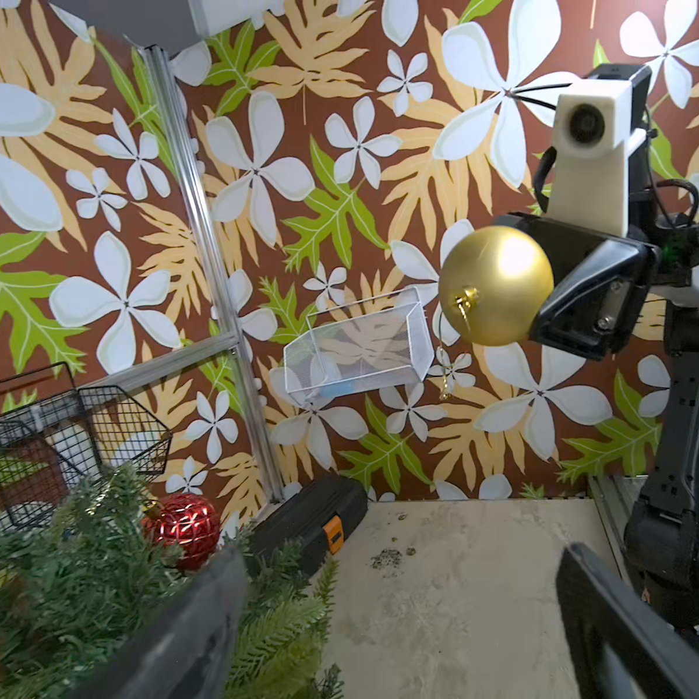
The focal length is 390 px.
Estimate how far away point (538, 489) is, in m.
0.834
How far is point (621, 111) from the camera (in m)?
0.196
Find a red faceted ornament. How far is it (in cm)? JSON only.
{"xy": [186, 522], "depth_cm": 27.5}
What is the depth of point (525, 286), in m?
0.180
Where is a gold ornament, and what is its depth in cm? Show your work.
Pixel: (497, 275)
Edge pixels: (446, 259), (538, 310)
Span in the image = √((538 − 446)² + (310 − 259)²) = 105 px
True span ≈ 5.1 cm
Depth = focal length × true span ÷ span in the image = 390 × 5.1 ÷ 105 = 18.9 cm
